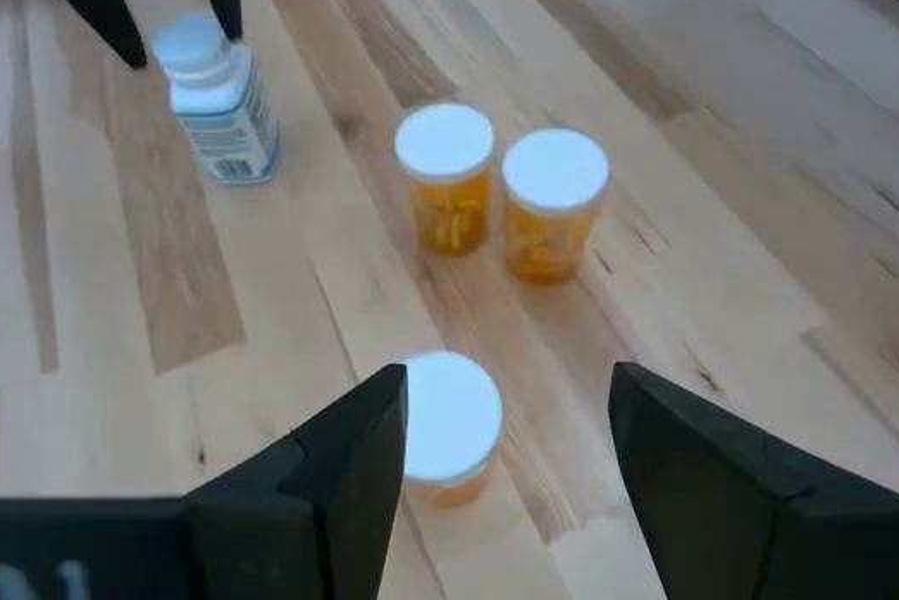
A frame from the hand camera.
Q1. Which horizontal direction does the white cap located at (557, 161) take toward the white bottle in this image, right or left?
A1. Left.

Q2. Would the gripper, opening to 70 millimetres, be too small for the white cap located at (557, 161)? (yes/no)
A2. No.

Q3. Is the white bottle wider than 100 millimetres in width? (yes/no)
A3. No.

